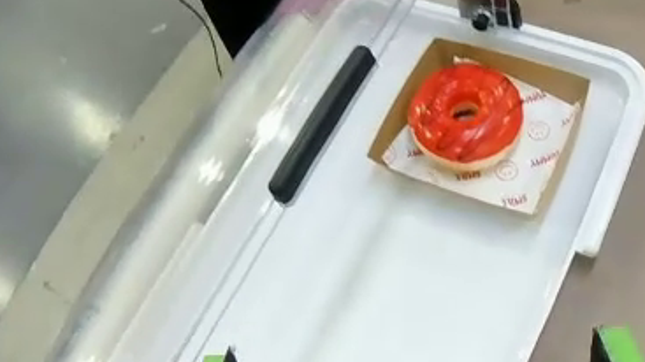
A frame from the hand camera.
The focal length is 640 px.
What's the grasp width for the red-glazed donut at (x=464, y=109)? 9.0 cm
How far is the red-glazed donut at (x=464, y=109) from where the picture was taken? 52.2 cm
